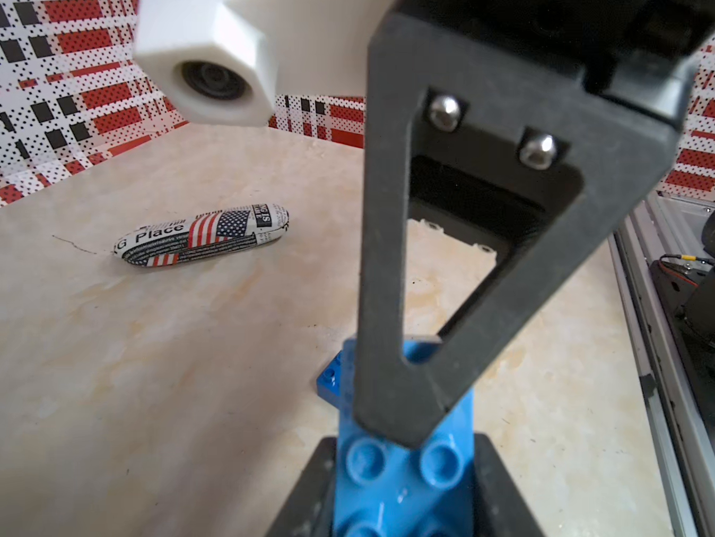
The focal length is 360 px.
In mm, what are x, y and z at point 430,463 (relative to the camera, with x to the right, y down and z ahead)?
(17, 41, 81)

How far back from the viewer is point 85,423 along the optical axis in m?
0.274

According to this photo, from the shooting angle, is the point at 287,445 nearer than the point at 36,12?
Yes

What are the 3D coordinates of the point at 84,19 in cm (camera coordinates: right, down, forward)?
(-35.8, -31.1, 51.0)

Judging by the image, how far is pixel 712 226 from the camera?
257mm

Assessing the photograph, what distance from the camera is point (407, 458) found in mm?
83

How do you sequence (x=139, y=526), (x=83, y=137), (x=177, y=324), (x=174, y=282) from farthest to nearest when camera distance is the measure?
(x=83, y=137) → (x=174, y=282) → (x=177, y=324) → (x=139, y=526)

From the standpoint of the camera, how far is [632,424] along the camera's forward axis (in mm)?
261

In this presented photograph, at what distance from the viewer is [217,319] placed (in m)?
0.338

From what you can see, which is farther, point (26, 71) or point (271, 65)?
point (26, 71)

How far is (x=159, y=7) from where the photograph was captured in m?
0.097

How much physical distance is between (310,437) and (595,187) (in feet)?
0.807

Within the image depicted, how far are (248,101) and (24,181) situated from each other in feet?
1.832

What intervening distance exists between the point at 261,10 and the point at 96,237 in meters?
0.415

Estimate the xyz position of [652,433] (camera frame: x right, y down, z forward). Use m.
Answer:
(0.234, 0.123, 0.262)

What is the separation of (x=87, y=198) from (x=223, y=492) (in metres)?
0.400

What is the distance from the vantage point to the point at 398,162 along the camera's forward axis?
73 mm

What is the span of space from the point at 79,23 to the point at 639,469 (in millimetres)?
763

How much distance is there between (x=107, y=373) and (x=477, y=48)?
0.335 m

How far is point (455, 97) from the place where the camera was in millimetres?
70

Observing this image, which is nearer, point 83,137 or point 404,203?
point 404,203

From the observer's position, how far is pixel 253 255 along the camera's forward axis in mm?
401

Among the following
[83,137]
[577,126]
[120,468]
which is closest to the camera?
[577,126]
